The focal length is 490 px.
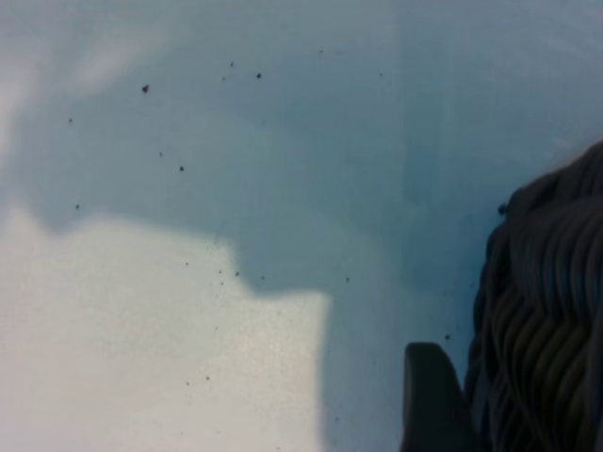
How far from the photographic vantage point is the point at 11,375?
13.2 centimetres
